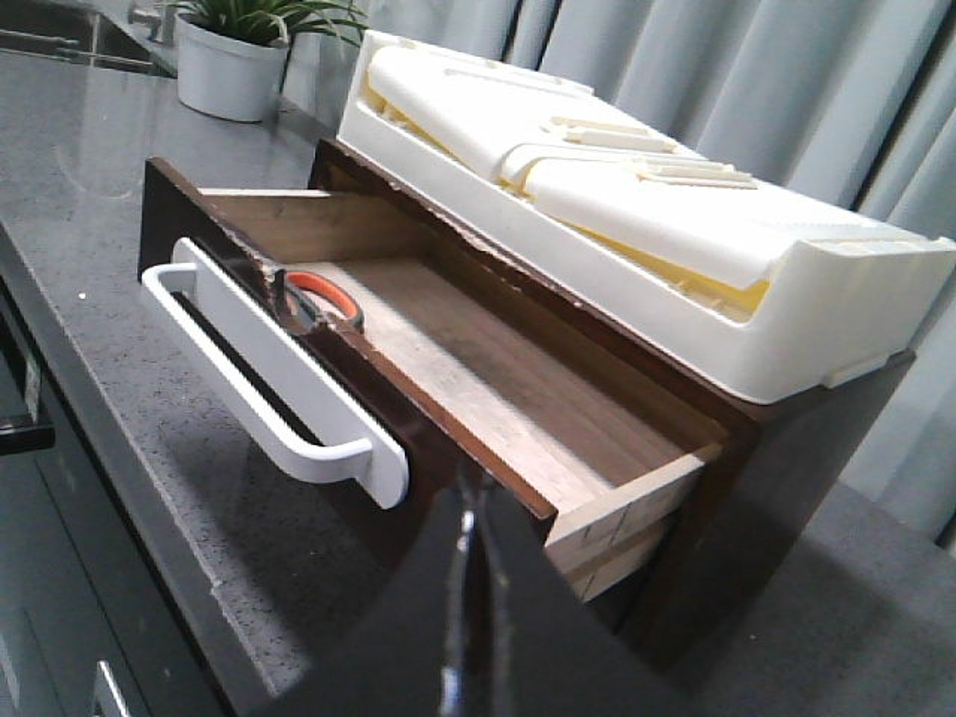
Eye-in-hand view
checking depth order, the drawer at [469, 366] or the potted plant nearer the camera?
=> drawer
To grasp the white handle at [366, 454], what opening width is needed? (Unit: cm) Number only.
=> 4.0
